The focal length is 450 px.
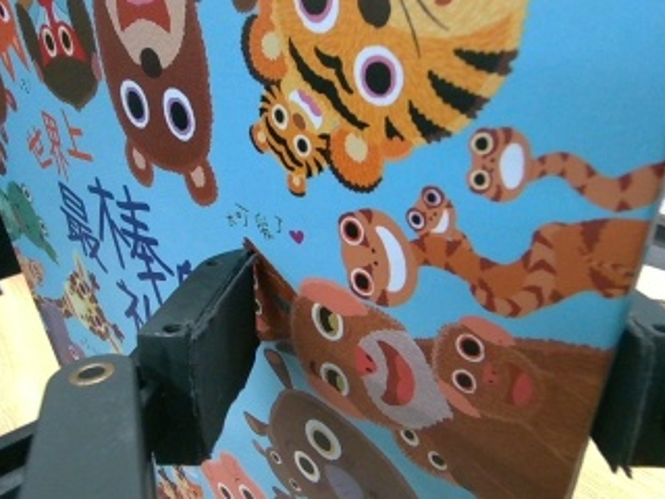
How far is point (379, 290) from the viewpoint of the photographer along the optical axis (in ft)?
0.255

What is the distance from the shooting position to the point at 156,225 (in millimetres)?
127

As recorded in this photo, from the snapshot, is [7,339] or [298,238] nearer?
[298,238]

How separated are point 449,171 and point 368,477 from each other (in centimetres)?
7.3

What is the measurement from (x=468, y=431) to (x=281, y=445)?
0.070 metres

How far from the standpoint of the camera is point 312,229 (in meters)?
0.083

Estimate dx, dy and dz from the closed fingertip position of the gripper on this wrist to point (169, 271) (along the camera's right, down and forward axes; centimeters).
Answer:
(-6.2, -0.2, 2.3)

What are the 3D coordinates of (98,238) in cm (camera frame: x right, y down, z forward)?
(-8.6, -0.4, 16.9)

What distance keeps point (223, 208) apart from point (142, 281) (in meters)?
0.074

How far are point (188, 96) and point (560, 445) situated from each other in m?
0.092

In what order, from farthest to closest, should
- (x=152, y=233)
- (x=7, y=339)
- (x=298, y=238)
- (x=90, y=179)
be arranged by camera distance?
(x=7, y=339)
(x=90, y=179)
(x=152, y=233)
(x=298, y=238)

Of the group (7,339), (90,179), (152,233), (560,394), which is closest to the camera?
(560,394)

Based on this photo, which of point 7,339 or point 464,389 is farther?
point 7,339

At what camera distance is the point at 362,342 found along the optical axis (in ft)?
0.280

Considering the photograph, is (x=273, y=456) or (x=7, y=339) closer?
(x=273, y=456)

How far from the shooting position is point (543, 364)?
6.4cm

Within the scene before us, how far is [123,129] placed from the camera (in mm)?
117

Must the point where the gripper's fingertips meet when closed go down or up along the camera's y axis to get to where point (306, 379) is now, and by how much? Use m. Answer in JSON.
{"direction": "down", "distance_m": 0.020}

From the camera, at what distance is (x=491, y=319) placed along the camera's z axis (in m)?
0.066

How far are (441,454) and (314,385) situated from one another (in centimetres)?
3.1

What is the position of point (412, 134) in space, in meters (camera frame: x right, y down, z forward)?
(0.011, -0.016, 0.063)

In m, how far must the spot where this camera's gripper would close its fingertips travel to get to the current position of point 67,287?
0.165

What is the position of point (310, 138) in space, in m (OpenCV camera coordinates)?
(-0.004, -0.019, 0.076)

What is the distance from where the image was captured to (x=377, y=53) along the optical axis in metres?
0.062

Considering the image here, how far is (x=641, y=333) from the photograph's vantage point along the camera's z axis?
0.064 metres

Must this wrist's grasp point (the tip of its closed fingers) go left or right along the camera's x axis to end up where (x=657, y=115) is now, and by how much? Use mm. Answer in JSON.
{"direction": "right", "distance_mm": 20}

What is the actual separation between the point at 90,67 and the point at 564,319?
0.402 feet
